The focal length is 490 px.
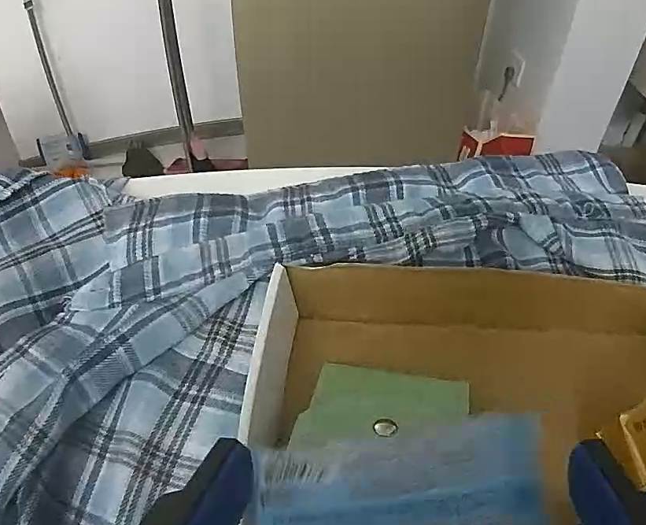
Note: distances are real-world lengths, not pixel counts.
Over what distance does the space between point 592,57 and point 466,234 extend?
1.101 metres

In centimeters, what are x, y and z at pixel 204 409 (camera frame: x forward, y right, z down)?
(21.7, -5.8, 6.7)

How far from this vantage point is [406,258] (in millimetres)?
266

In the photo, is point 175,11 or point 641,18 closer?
point 641,18

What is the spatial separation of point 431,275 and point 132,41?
4.839 ft

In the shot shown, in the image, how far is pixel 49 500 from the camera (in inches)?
6.88

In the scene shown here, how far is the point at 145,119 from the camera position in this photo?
5.109 ft

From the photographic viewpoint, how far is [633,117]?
5.187ft

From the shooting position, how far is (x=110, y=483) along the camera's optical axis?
0.615ft

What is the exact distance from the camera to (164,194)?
1.040 feet

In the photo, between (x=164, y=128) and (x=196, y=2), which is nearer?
(x=196, y=2)

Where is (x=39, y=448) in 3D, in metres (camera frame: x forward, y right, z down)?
(0.180, -0.132, 0.077)

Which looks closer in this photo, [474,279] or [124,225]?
[474,279]

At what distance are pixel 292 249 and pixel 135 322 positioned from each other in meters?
0.093

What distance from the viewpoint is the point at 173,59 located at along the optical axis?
3.561ft

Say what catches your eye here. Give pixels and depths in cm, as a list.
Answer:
- blurred light-blue soft packet (400, 504): 10.3 cm
- open cardboard box (495, 312): 22.9 cm
- flat green pouch (385, 410): 19.3 cm

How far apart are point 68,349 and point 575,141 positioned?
55.31 inches

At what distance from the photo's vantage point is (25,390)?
199mm
